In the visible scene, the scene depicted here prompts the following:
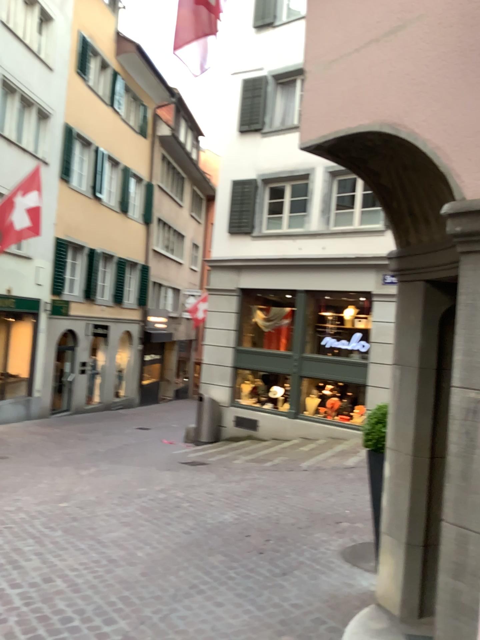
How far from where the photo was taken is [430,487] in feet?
10.4

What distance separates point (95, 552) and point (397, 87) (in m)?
3.85

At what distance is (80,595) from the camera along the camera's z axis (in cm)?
352

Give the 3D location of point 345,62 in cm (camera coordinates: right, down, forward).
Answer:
(50, -124, 259)

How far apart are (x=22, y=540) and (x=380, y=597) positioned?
2.81 metres

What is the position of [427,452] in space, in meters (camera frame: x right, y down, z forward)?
(1.10, 0.79, 3.15)

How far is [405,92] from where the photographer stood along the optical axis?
7.60 ft

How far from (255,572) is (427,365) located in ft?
6.94

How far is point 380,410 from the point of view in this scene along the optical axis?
3820 millimetres

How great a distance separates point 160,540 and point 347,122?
3.65 metres

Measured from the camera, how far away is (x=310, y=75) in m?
2.77

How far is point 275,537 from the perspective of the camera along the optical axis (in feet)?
15.6

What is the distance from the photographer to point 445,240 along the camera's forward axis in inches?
111

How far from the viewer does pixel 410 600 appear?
3.10 m

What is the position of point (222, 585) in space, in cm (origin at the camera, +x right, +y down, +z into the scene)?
(-13, 190, 381)

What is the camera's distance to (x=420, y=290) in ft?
10.5

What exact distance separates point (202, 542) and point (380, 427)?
1893mm

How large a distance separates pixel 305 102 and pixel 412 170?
667mm
